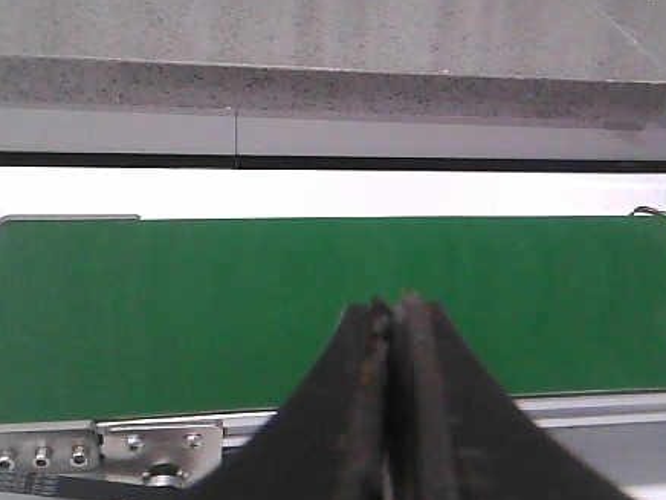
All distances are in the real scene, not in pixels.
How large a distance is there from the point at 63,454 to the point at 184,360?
6.3 cm

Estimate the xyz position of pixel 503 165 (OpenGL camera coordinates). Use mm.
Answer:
(156, 77, -675)

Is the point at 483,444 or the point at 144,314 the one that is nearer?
the point at 483,444

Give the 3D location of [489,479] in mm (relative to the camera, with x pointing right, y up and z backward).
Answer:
(14, -21, -69)

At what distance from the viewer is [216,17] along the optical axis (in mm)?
666

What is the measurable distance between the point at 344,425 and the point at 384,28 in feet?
2.100

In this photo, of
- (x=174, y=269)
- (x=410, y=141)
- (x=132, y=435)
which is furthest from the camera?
(x=410, y=141)

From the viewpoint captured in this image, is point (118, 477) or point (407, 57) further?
point (407, 57)

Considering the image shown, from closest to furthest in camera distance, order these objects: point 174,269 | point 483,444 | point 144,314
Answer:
point 483,444 → point 144,314 → point 174,269

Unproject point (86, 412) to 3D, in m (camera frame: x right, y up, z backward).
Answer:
(-0.105, -0.068, -0.339)

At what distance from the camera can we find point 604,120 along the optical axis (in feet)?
2.101

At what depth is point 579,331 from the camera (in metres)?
0.396

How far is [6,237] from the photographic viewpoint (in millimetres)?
435

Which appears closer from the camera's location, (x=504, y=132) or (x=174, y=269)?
(x=174, y=269)

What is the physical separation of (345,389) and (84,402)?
0.912 ft

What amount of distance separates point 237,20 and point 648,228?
0.394m

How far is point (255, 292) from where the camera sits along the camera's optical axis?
0.409m

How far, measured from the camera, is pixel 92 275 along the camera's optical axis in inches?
16.27

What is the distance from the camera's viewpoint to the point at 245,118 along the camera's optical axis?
2.041 ft

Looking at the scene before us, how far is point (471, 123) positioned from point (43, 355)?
1.333 feet

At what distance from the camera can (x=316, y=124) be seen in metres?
0.631

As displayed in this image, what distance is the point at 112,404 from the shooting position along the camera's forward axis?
0.343 m

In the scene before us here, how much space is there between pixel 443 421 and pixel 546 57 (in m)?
0.624
